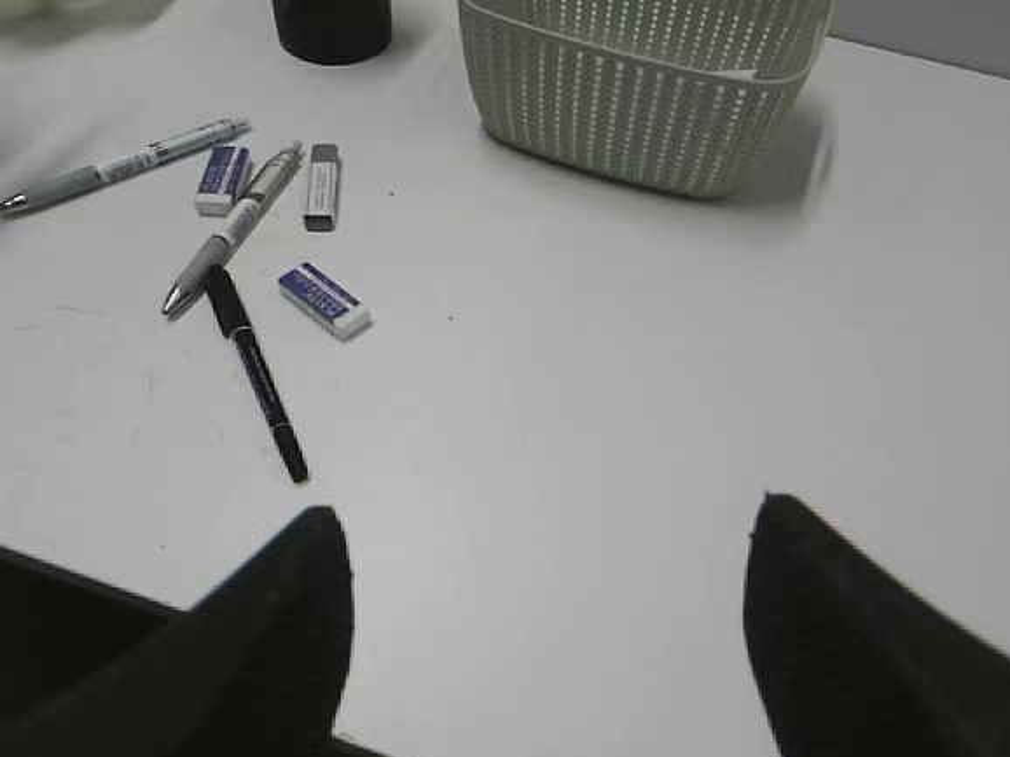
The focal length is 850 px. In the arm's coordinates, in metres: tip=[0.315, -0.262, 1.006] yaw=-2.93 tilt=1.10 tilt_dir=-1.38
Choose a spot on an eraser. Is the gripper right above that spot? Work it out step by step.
Eraser: at (324, 298)
Where the gripper would land: below the image
Offset right in the image ≈ -0.100 m
Offset up in the image ≈ 0.249 m
Image right, in the arm's axes = (cos(yaw), sin(yaw)) = (cos(-2.93), sin(-2.93)) = (-0.978, -0.210)
Image up, in the arm's axes = (-sin(yaw), cos(yaw)) = (0.210, -0.978)
Move = offset right × image right + offset up × image up = -0.100 × (-0.978, -0.210) + 0.249 × (0.210, -0.978) = (0.150, -0.223) m
Target = tip + move = (0.315, -0.262) + (0.150, -0.223) = (0.465, -0.485) m
Distance to move = √(0.150² + (-0.223)²) = 0.269 m
Lined up (within 0.02 m)? 0.269 ≥ 0.02, so no
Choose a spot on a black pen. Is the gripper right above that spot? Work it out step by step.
Black pen: at (259, 387)
Where the gripper would land: below the image
Offset right in the image ≈ -0.122 m
Offset up in the image ≈ 0.195 m
Image right, in the arm's axes = (cos(yaw), sin(yaw)) = (cos(-2.93), sin(-2.93)) = (-0.978, -0.210)
Image up, in the arm's axes = (-sin(yaw), cos(yaw)) = (0.210, -0.978)
Move = offset right × image right + offset up × image up = -0.122 × (-0.978, -0.210) + 0.195 × (0.210, -0.978) = (0.160, -0.165) m
Target = tip + move = (0.315, -0.262) + (0.160, -0.165) = (0.475, -0.427) m
Distance to move = √(0.160² + (-0.165)²) = 0.230 m
Lined up (within 0.02 m)? 0.230 ≥ 0.02, so no
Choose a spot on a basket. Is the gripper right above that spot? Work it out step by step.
Basket: at (638, 90)
Where the gripper would land: below the image
Offset right in the image ≈ 0.059 m
Offset up in the image ≈ 0.350 m
Image right, in the arm's axes = (cos(yaw), sin(yaw)) = (cos(-2.93), sin(-2.93)) = (-0.978, -0.210)
Image up, in the arm's axes = (-sin(yaw), cos(yaw)) = (0.210, -0.978)
Move = offset right × image right + offset up × image up = 0.059 × (-0.978, -0.210) + 0.350 × (0.210, -0.978) = (0.016, -0.355) m
Target = tip + move = (0.315, -0.262) + (0.016, -0.355) = (0.331, -0.617) m
Distance to move = √(0.016² + (-0.355)²) = 0.355 m
Lined up (within 0.02 m)? 0.355 ≥ 0.02, so no
